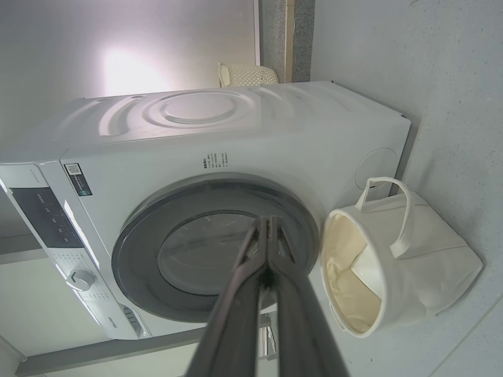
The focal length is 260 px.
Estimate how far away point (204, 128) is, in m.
0.531
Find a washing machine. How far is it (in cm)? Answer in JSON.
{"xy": [275, 136], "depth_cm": 50.5}
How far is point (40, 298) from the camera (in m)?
1.513
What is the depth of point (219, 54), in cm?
123.9
